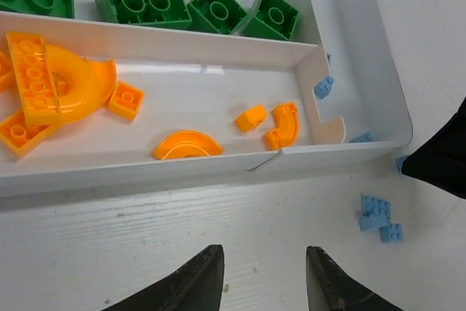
the one-stud pale blue brick at x=392, y=233 left/right from fingers (centimetres; use signs: + is right): 9.9
gripper tip distance to the white tray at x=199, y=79 (centimetres): 15.9
end effector to the one-stud pale blue brick at x=392, y=233 axial (centimetres): 10.7
